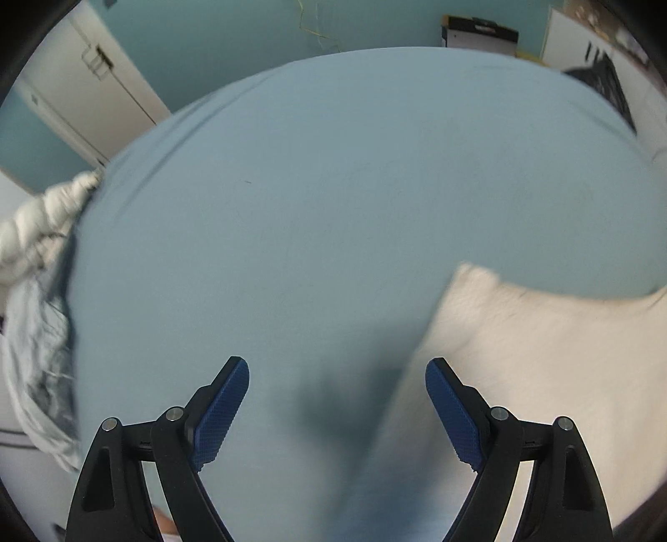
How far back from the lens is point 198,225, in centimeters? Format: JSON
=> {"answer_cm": 31.7}
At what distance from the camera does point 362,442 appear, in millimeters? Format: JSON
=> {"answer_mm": 209}
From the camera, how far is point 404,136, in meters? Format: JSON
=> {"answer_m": 0.304}
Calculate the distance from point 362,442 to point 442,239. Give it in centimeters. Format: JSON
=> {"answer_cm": 21.8}
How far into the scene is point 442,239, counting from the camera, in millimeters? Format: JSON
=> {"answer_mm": 248}
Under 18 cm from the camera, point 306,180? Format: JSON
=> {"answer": false}
